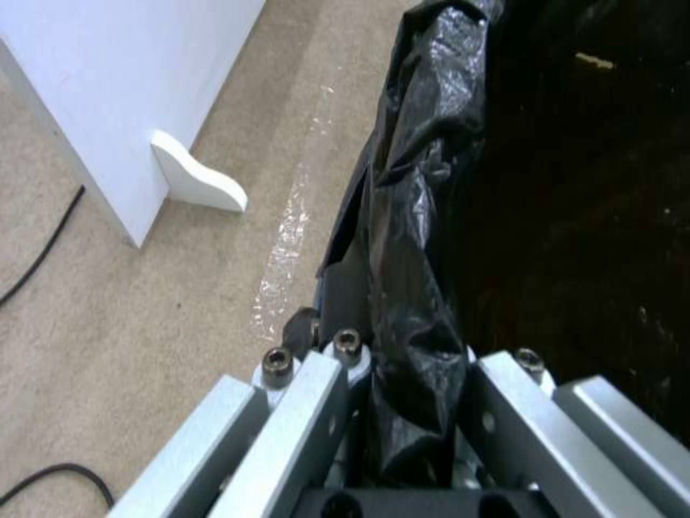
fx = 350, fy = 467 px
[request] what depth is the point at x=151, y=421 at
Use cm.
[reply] Roughly 47.7 cm.
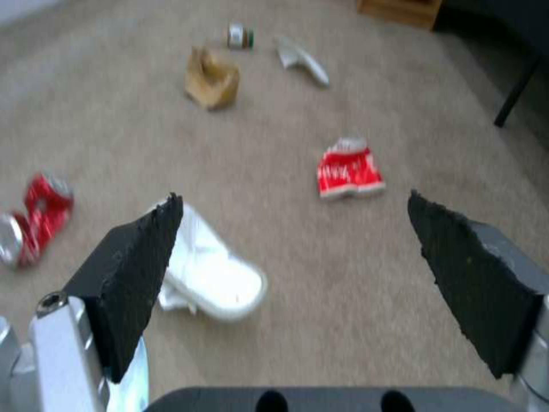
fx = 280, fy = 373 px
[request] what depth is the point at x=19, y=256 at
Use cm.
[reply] Roughly 40.4 cm.
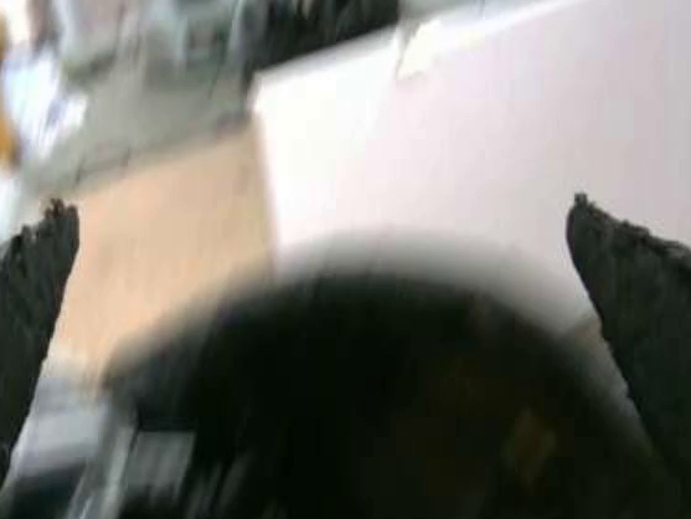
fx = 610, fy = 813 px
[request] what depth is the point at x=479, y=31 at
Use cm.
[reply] Roughly 76.9 cm.
